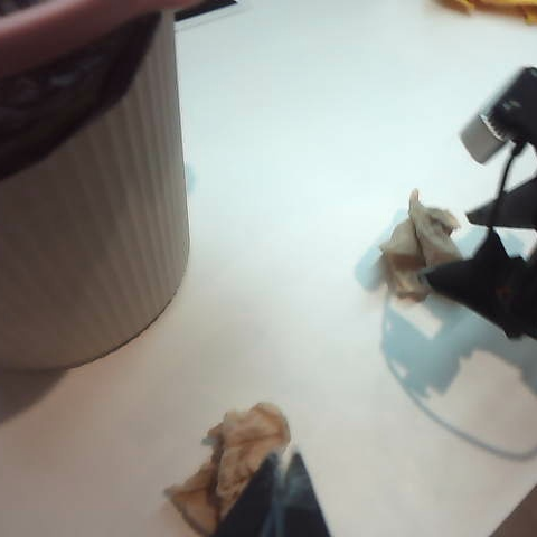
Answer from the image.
Question: Looking at the gripper, is the trash can located at (77, 235) off to its left or its right?
Answer: left

Question: The trash can located at (77, 235) — how far ahead of the fingertips along the approach axis? (in inches) Number only.
Answer: 5.7

